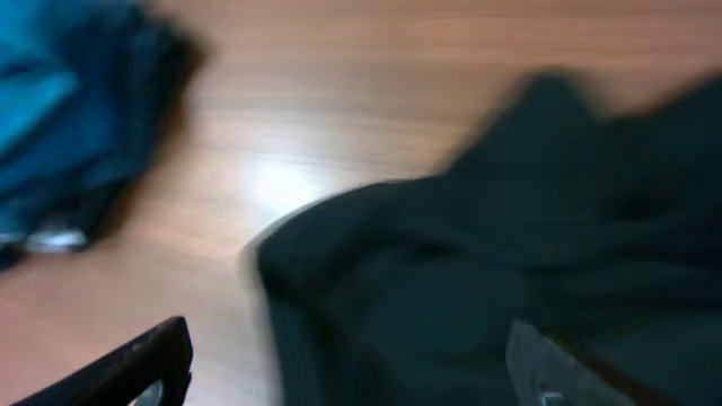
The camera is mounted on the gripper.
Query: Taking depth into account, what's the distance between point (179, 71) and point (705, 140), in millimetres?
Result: 436 millimetres
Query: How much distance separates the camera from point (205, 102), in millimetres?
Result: 379 millimetres
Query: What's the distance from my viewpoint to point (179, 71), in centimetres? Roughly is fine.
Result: 37 centimetres
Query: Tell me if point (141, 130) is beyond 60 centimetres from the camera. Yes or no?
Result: No
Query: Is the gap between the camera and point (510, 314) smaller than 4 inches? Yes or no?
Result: No
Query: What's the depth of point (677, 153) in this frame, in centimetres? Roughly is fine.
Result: 23 centimetres
